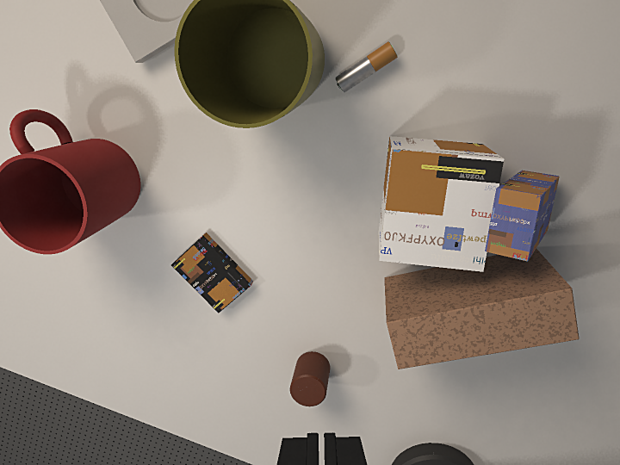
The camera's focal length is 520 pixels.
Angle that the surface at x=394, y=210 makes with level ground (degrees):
0
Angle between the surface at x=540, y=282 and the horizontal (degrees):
90
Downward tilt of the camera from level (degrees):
71
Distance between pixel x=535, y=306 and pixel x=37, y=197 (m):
0.41
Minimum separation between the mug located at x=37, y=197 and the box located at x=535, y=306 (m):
0.24
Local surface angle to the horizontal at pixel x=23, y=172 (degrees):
90
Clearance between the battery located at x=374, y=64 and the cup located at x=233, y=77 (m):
0.01
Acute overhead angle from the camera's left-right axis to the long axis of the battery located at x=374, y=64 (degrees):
33
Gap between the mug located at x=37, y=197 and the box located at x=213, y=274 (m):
0.06
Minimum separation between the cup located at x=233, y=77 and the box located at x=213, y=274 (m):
0.12
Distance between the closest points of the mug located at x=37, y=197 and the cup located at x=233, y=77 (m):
0.11
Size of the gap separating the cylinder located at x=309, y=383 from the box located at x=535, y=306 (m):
0.08
